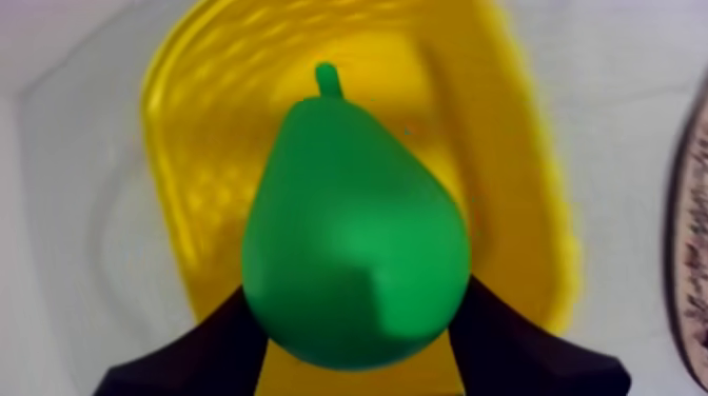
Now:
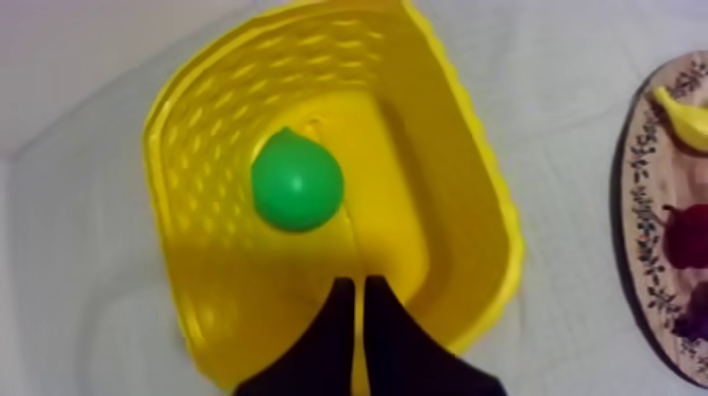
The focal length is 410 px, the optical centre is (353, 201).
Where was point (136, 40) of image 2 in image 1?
out of view
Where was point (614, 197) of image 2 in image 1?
[665, 187]
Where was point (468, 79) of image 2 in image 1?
[522, 27]
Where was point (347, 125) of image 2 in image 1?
[380, 70]
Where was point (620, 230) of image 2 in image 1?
[664, 224]
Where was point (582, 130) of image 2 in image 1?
[643, 105]
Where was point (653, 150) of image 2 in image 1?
out of view
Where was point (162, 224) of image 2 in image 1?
[169, 203]
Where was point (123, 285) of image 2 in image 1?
[142, 228]
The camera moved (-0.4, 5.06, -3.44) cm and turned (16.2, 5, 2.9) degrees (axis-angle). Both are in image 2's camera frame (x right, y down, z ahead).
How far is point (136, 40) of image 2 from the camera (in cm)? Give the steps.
Same point in image 1: out of view, so can't triangulate
Estimated depth ≈ 36.5 cm
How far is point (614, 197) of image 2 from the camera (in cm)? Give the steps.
Same point in image 1: (665, 187)
Lens distortion: too large to triangulate
Estimated depth ≈ 28.3 cm
